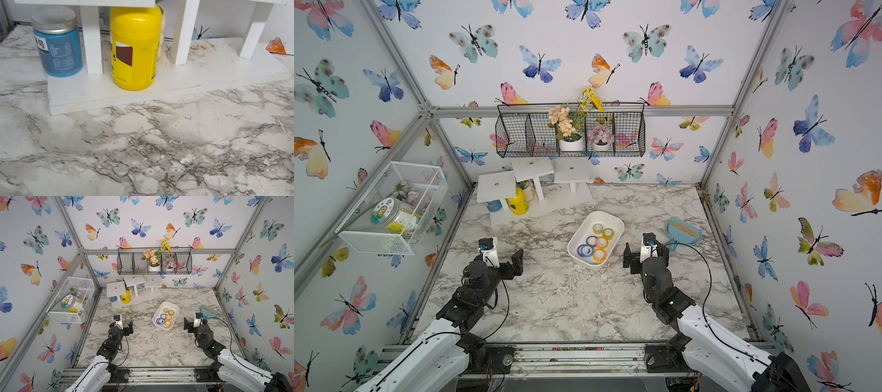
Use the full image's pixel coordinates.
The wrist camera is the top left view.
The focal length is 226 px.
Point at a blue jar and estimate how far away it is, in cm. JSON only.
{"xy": [57, 43], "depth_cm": 32.2}
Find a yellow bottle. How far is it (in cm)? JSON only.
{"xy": [136, 46], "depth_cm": 30.3}
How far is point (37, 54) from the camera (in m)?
0.42
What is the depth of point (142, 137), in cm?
31.7
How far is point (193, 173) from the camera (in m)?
0.29
